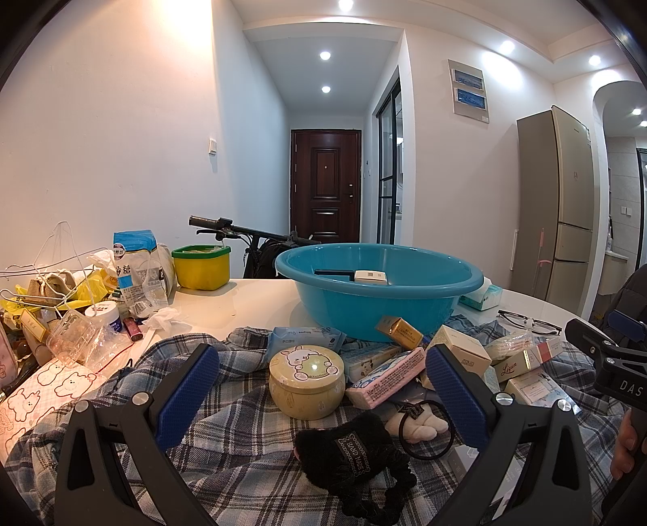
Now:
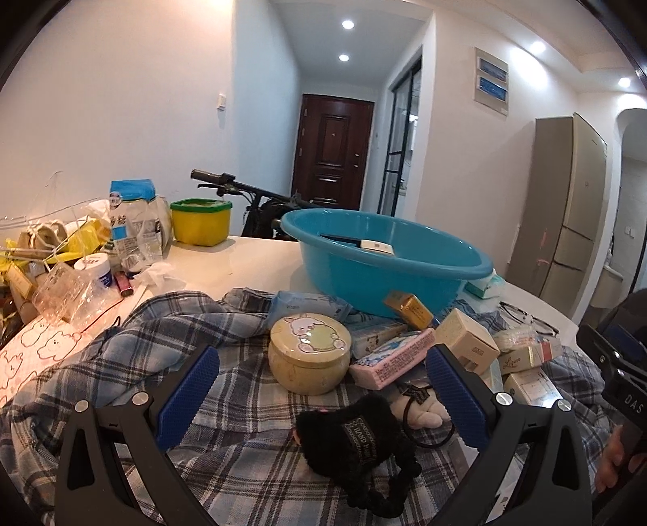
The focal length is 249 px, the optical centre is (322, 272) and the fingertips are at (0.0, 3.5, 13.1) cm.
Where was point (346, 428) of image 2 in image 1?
[339, 443]
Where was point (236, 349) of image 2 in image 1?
[240, 383]
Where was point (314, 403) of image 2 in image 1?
[314, 426]
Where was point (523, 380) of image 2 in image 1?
[523, 384]
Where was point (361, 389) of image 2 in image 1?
[358, 410]
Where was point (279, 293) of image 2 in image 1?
[275, 329]
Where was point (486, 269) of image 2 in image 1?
[477, 281]
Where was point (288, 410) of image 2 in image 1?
[290, 434]
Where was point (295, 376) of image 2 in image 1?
[294, 402]
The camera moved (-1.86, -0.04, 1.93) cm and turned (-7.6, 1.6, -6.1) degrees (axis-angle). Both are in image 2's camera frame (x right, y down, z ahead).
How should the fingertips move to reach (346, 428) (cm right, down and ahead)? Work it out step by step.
Same point in image 1: (339, 443)
Lens distortion: too large to triangulate
Estimated depth ≈ 13.2 cm
Right of the camera ≈ 1.5 cm
Down from the camera ≈ 9.7 cm
From the fingertips = (right, down, depth) - fingertips = (1.5, 9.7, 13.2) - (0.0, 3.5, 13.1) = (1.5, 6.2, 0.1) cm
Between the fingers? no
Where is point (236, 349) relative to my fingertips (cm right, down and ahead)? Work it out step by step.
Same point in image 1: (240, 383)
Lens distortion: too large to triangulate
Estimated depth ≈ 22.8 cm
Right of the camera ≈ -8.6 cm
Down from the camera ≈ 7.6 cm
From the fingertips = (right, down, depth) - fingertips = (-8.6, 7.6, 22.8) - (0.0, 3.5, 13.1) = (-8.6, 4.1, 9.7) cm
Between the fingers? no
